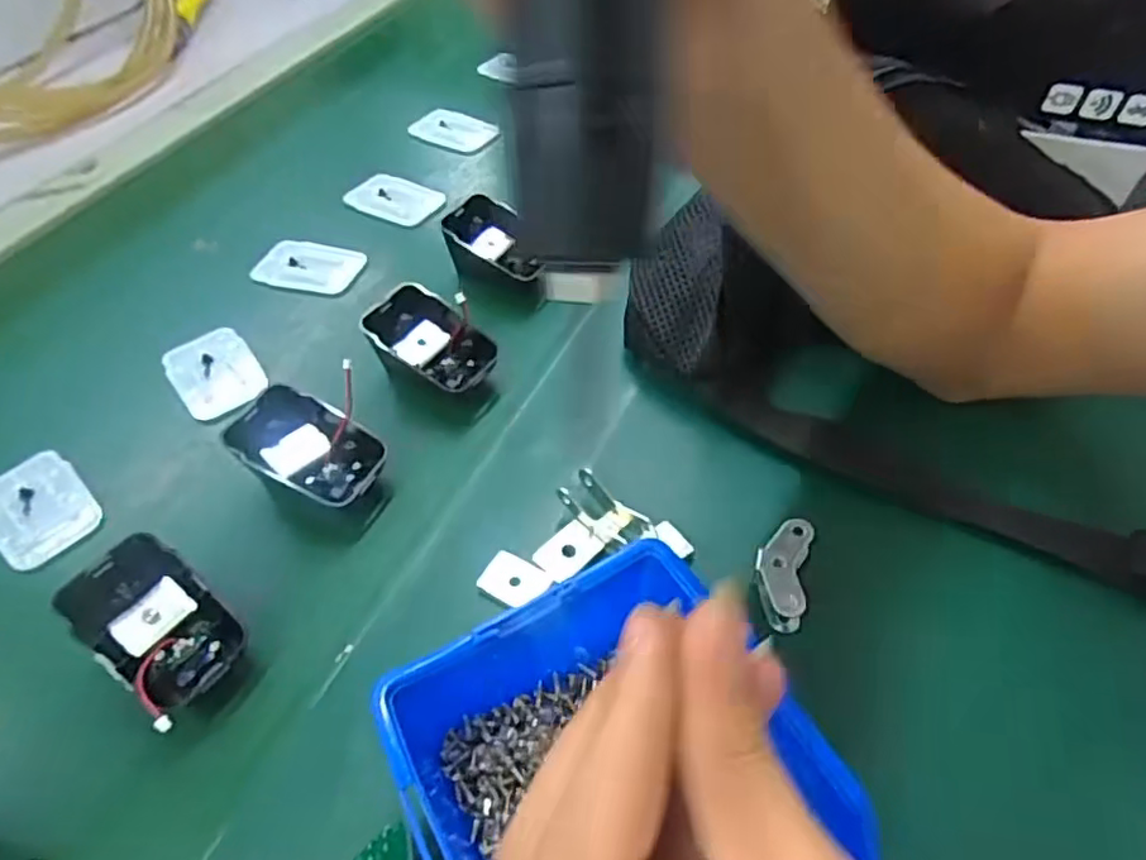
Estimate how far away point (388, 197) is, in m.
0.519
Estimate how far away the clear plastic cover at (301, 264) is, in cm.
47.8
